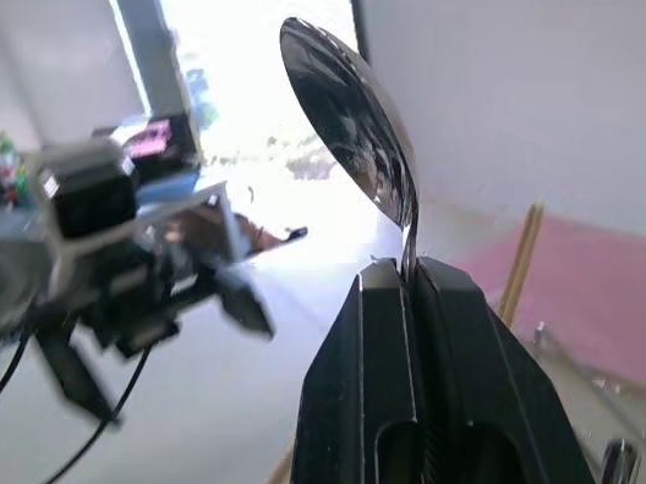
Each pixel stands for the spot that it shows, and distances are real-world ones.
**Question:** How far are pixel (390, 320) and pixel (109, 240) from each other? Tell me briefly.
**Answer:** About 24.4 centimetres, straight-line.

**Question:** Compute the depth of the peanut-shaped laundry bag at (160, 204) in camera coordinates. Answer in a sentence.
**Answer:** I can't tell, because I don't see any peanut-shaped laundry bag.

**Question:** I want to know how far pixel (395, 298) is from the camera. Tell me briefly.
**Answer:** Depth: 7.7 centimetres.

